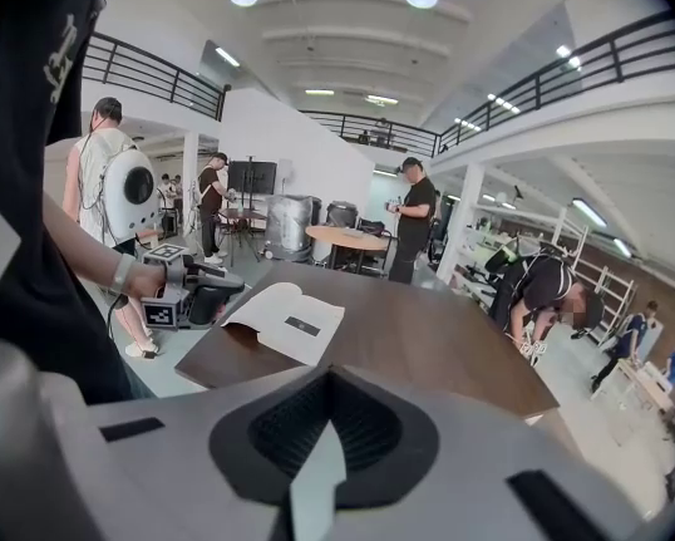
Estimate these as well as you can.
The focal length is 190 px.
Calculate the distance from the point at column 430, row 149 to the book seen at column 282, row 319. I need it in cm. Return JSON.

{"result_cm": 648.0}

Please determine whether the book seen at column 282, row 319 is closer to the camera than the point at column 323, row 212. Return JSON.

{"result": true}

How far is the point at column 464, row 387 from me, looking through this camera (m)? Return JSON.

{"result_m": 0.453}

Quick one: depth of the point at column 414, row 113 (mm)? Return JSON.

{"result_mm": 6376}

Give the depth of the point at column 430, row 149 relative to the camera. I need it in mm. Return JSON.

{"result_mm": 4873}

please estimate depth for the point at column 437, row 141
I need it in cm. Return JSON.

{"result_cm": 477.1}

